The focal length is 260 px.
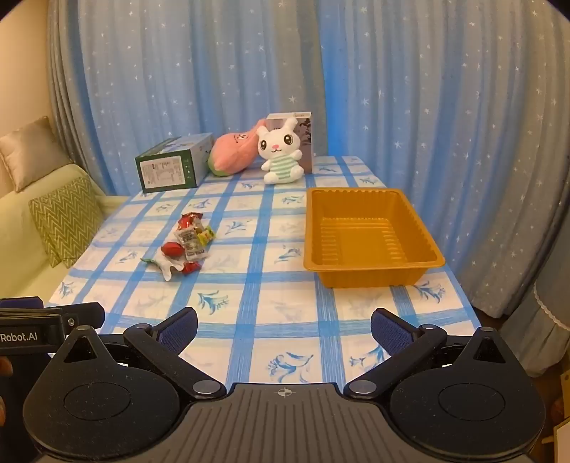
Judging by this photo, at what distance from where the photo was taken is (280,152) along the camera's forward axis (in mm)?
720

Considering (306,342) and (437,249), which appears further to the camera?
(437,249)

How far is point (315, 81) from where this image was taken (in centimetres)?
82.7

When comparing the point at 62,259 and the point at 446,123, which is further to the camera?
the point at 62,259

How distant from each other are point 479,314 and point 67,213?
2293mm

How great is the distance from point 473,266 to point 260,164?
3.817ft

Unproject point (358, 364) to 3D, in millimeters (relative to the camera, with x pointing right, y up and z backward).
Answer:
(95, -150, -308)

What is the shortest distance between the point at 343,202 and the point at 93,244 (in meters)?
0.64

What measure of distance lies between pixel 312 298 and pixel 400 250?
0.21 m

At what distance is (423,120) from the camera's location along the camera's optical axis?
78.3cm

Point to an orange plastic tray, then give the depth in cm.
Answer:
(416, 263), 35.6 cm

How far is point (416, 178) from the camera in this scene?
91.9cm

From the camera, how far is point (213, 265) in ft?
1.61

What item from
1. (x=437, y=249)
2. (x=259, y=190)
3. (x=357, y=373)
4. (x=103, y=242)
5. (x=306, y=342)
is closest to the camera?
(x=357, y=373)

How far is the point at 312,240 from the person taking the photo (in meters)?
0.43

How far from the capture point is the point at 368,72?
0.78 metres

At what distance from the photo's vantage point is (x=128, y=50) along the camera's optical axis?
876 millimetres

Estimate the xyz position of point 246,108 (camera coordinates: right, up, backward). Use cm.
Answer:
(-15.2, 56.9, -98.9)
